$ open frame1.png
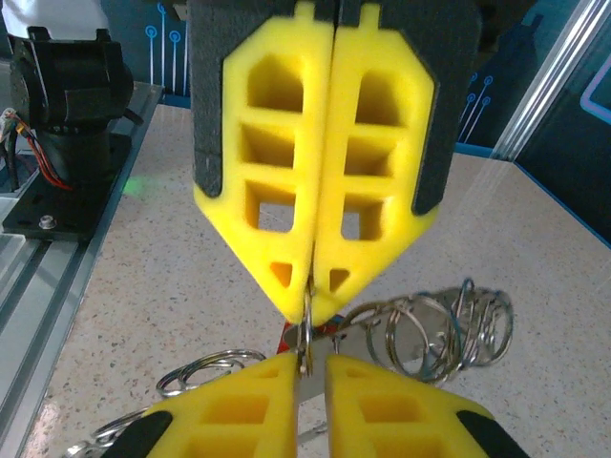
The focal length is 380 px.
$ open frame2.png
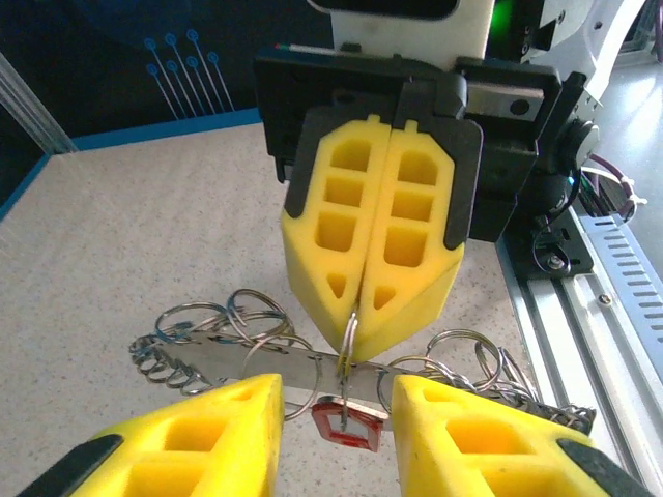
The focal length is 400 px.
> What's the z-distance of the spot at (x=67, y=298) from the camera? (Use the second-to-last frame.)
~29 cm
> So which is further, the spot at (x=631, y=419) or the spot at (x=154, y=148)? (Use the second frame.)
the spot at (x=154, y=148)
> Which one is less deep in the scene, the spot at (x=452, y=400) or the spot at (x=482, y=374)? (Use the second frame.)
the spot at (x=452, y=400)
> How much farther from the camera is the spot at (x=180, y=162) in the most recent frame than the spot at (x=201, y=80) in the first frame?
57 cm
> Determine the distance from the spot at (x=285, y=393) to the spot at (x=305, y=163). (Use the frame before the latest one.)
~4 cm
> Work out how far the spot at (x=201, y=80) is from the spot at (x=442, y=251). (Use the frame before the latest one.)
~44 cm
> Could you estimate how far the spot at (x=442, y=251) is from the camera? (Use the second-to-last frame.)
~46 cm
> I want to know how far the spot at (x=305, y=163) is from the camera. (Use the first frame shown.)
~7 cm
